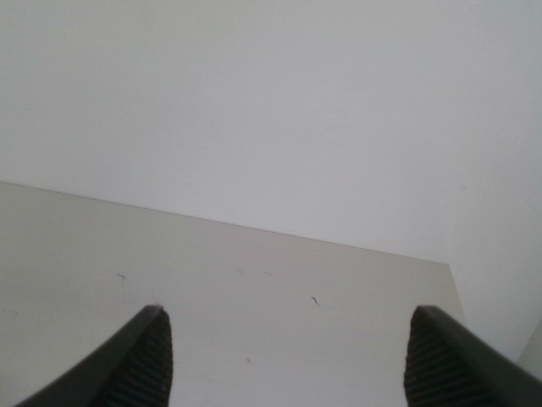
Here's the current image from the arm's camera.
Q1. depth of pixel 234,66
No need to be exact.
A1. approximately 55 cm

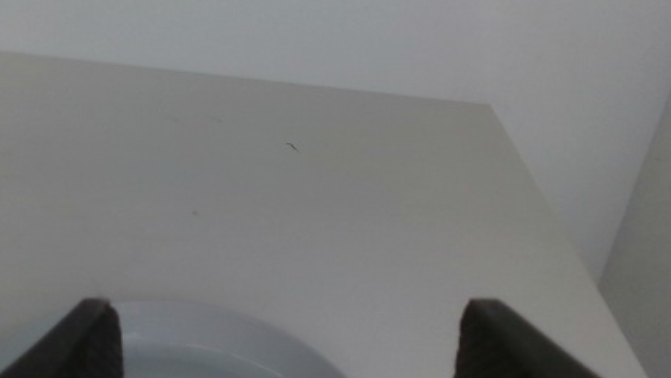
Q2. depth of pixel 217,269
No need to be exact.
A2. approximately 41 cm

